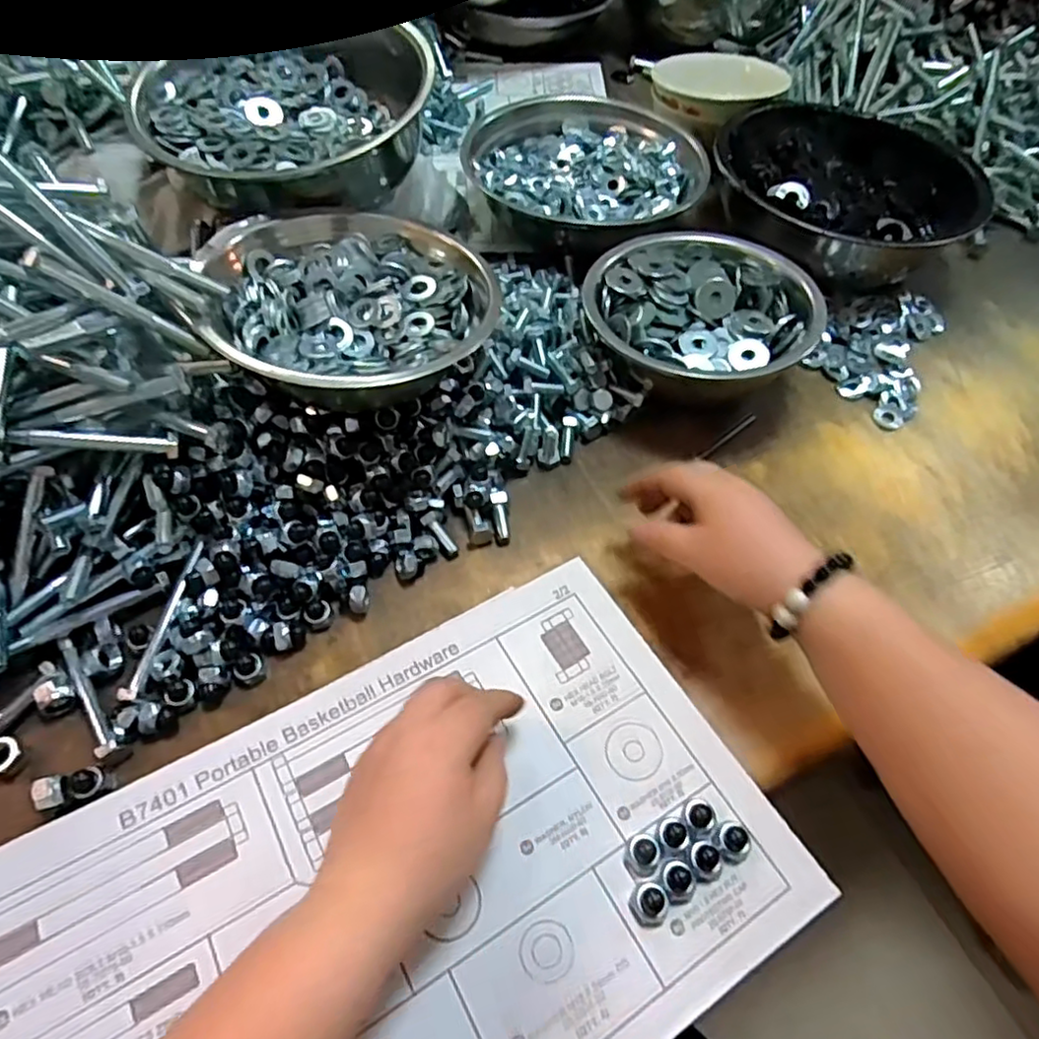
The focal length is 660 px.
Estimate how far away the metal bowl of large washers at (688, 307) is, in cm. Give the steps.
Edge pixels: (584, 318), (827, 318)
Real size ≈ 19.0 cm
Size in the image = 827 - 584 = 243 px
Distance = focal length · real size / size in the image = 660 · 19.0 / 243 = 51.6 cm
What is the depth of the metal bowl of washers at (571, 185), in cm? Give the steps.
Edge pixels: (462, 168), (711, 170)
Real size ≈ 23.6 cm
Size in the image = √((711 - 462)² + (170 - 168)²) = 249 px
Distance = focal length · real size / size in the image = 660 · 23.6 / 249 = 62.6 cm
